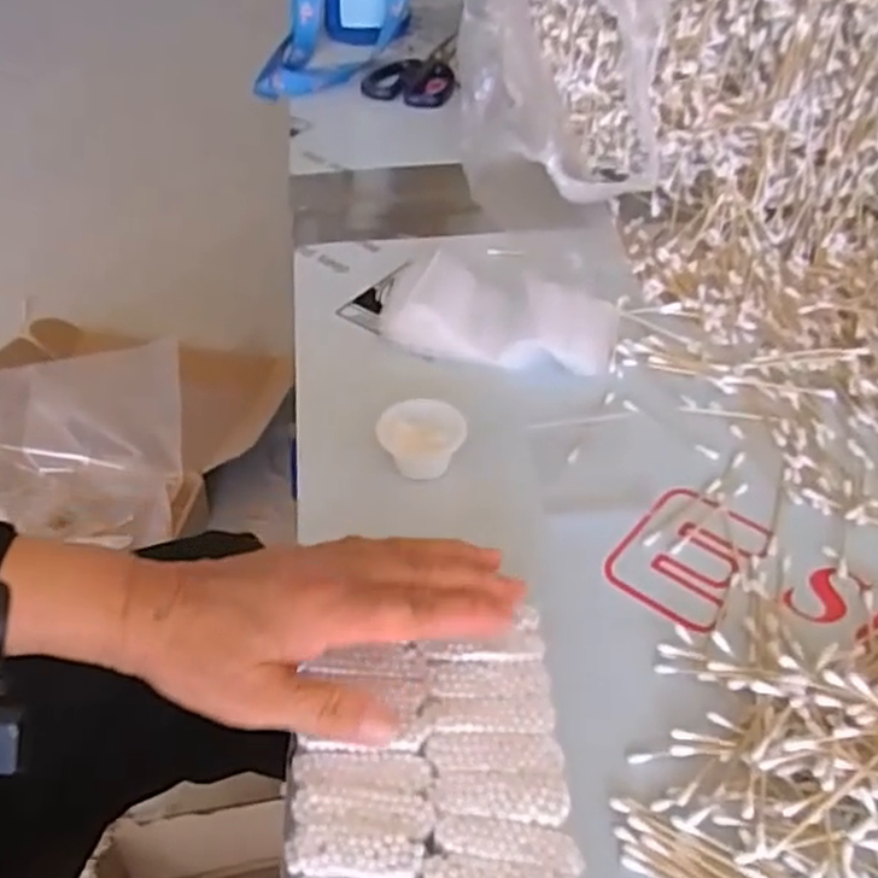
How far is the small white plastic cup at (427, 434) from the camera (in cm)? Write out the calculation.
Edge pixels: (374, 431), (468, 431)
Physical span ≈ 6.0 cm
Span in the image = 468 - 374 = 94 px
Focal length ≈ 890 px
Depth = focal length · physical span / span in the image = 890 · 6.0 / 94 = 56.8 cm
